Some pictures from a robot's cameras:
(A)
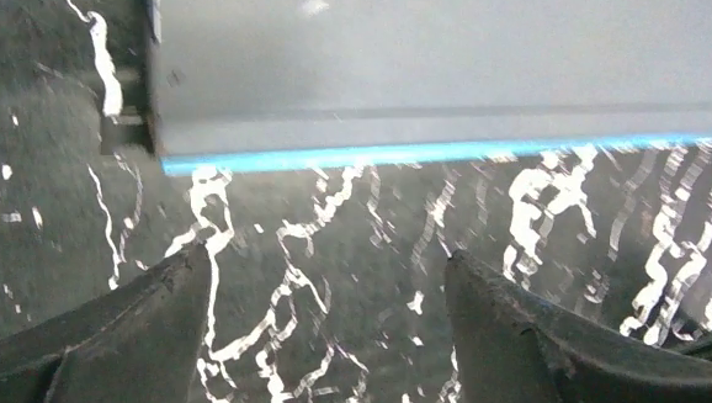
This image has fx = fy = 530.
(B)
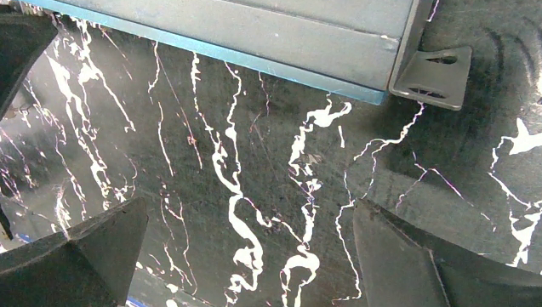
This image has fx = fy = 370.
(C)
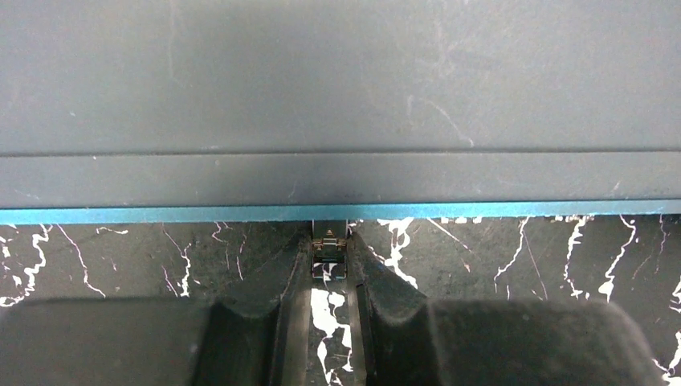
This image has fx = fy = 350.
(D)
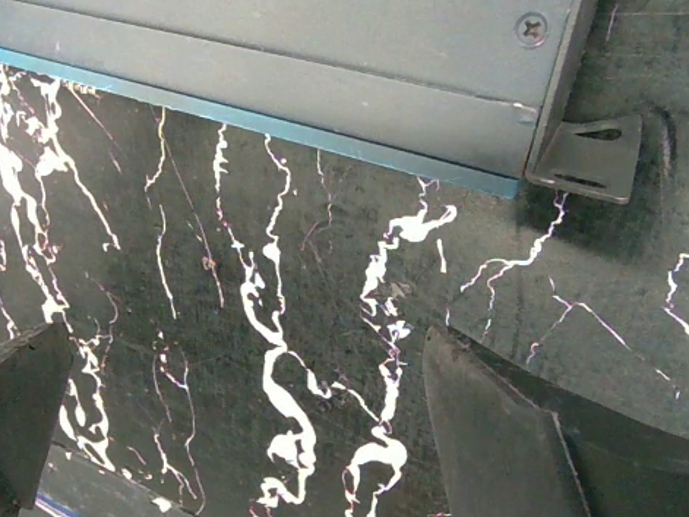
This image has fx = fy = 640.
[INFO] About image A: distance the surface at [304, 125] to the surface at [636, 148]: 24.9 centimeters
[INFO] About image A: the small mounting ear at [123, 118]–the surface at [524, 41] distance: 16.6 centimeters
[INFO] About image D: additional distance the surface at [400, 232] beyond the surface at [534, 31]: 8.3 centimeters
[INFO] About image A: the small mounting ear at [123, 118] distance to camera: 21.3 centimeters
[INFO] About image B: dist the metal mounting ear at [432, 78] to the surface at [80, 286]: 11.7 centimeters
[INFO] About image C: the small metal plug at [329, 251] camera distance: 14.3 centimeters
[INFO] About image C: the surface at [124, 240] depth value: 15.0 centimeters
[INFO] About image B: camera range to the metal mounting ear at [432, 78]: 11.5 centimeters
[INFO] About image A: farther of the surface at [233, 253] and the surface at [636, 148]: the surface at [636, 148]
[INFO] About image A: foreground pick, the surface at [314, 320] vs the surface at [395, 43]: the surface at [395, 43]
